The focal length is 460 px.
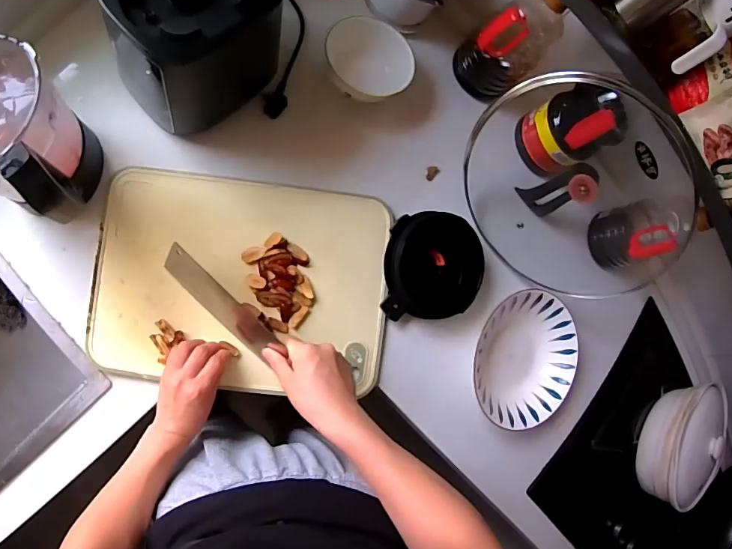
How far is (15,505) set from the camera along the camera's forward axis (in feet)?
1.547

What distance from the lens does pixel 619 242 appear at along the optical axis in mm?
693

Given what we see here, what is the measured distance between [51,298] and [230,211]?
0.887 ft

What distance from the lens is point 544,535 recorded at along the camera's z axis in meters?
0.691

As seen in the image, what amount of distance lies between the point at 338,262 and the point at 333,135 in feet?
0.584

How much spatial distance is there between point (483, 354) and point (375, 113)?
0.384 m

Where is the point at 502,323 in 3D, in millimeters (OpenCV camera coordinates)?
(208, 74, 670)

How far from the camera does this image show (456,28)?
694 mm

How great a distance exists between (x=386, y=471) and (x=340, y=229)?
320mm

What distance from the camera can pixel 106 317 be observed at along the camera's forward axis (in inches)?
20.55

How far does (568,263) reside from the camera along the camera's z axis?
0.728 meters

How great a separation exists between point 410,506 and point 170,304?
0.375 metres

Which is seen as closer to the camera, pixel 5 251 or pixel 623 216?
pixel 5 251

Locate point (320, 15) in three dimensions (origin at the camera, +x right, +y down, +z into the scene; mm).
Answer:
(-50, -401, 639)

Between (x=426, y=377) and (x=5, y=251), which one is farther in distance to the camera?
(x=426, y=377)

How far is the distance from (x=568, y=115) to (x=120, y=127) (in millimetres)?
649

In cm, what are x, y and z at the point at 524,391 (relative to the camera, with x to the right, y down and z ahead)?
(25.4, 17.8, 67.3)

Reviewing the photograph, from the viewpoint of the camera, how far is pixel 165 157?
55.2 centimetres

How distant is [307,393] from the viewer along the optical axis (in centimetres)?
47.1

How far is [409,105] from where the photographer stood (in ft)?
2.204
